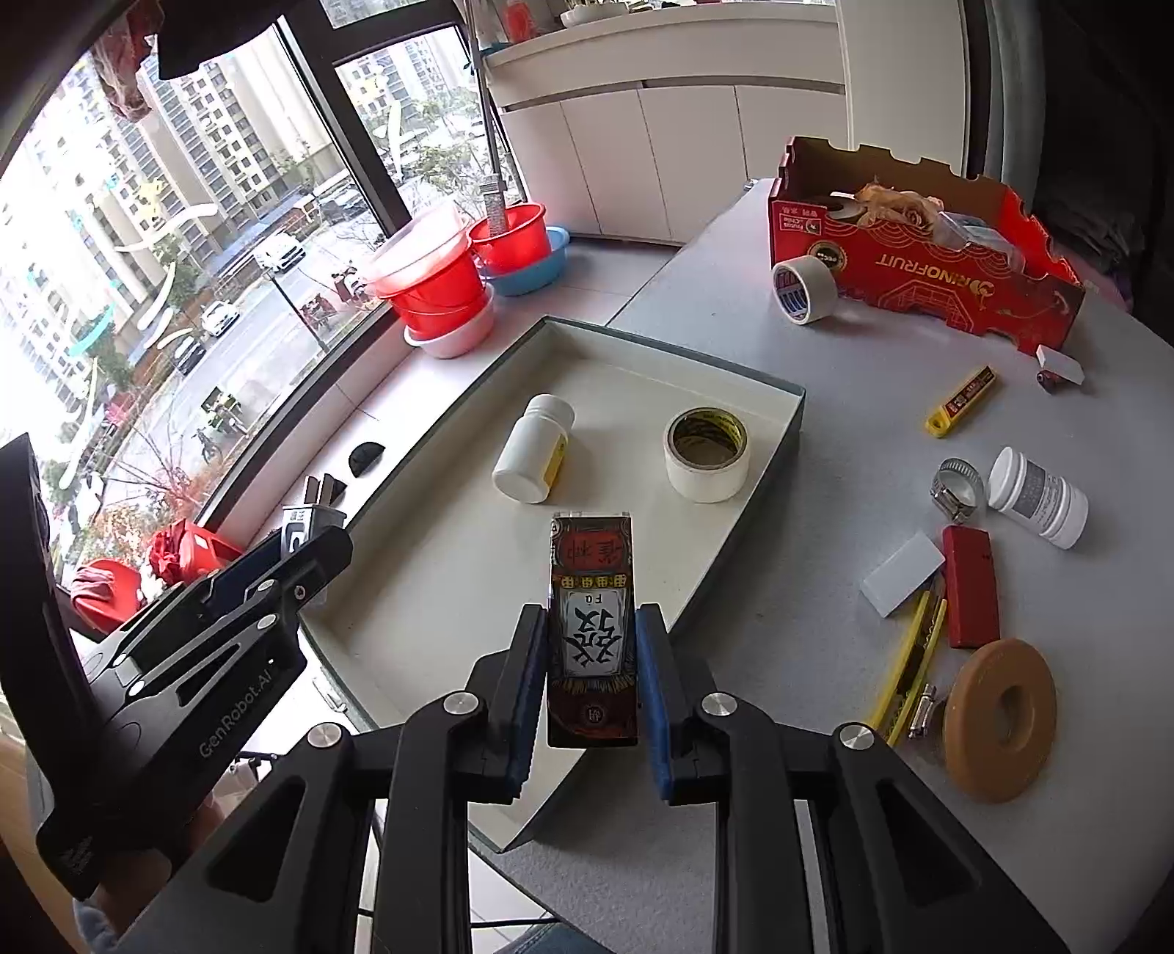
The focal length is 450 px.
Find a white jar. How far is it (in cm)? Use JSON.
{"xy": [532, 455], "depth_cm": 25.6}
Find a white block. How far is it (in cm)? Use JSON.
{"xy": [886, 588], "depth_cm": 19.2}
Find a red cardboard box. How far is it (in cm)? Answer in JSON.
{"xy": [890, 266], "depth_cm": 26.8}
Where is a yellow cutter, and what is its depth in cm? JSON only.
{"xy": [899, 700], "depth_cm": 16.6}
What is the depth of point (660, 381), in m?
0.310
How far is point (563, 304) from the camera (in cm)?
135.0
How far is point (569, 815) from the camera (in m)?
0.183
